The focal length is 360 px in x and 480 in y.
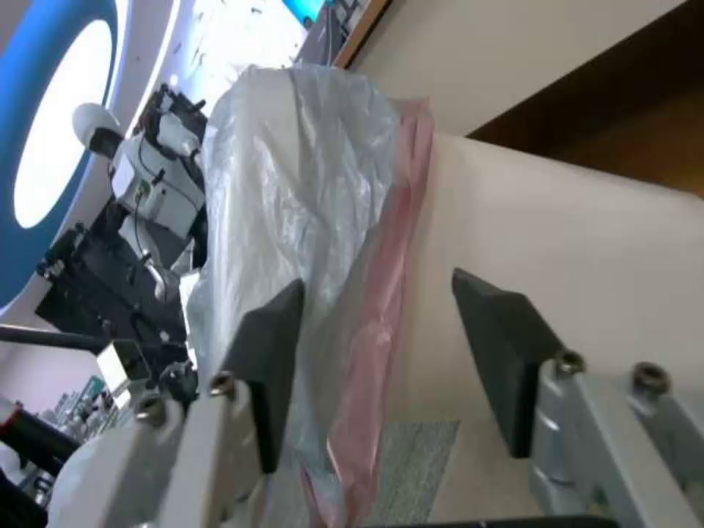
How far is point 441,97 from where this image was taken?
44.2cm

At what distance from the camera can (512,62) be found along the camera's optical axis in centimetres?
36.4

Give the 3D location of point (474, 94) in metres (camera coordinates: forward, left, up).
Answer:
(0.414, -0.142, 0.152)

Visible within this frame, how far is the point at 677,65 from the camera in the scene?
50.0cm

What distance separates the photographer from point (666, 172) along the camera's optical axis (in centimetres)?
44.3

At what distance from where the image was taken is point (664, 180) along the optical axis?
441mm

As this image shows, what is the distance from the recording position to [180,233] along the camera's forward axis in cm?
165.5

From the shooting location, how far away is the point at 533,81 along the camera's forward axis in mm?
366

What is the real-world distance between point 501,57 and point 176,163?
5.185 ft

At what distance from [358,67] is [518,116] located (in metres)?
0.398

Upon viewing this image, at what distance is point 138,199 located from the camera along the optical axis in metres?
1.568

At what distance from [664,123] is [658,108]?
31mm

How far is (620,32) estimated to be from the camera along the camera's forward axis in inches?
11.70

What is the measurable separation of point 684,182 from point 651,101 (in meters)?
0.141

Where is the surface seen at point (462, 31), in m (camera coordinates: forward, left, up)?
(0.367, -0.113, 0.183)

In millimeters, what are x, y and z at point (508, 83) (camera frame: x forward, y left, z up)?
(382, -168, 149)
